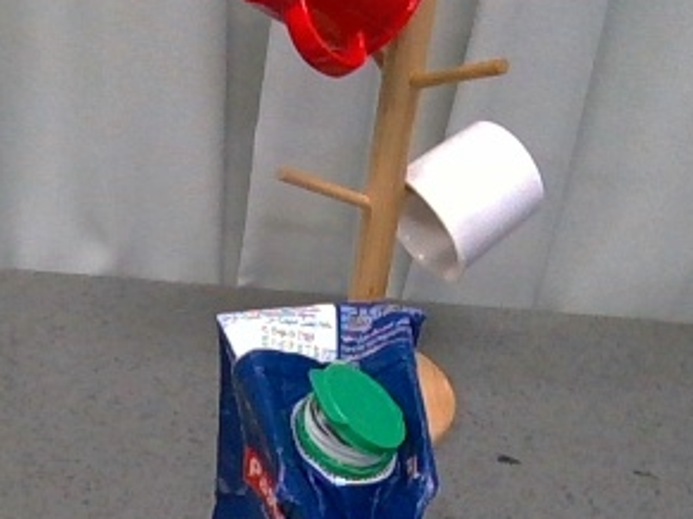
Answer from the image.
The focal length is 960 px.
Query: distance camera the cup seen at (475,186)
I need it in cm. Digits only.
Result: 51.7
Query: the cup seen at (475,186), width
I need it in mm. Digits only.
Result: 61
